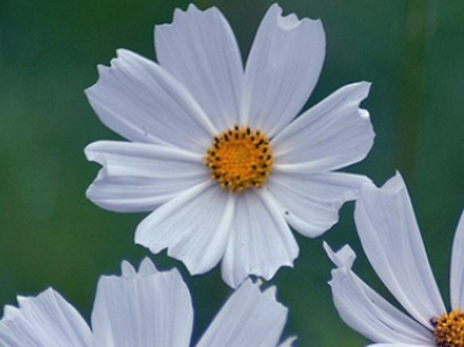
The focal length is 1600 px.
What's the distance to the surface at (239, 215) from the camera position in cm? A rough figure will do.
36 centimeters
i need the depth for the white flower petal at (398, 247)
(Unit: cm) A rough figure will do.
34 centimeters
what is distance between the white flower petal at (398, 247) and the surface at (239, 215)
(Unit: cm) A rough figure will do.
4 centimeters
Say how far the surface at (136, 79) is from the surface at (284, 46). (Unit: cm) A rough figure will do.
3 centimeters
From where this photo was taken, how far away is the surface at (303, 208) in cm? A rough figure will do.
35 centimeters
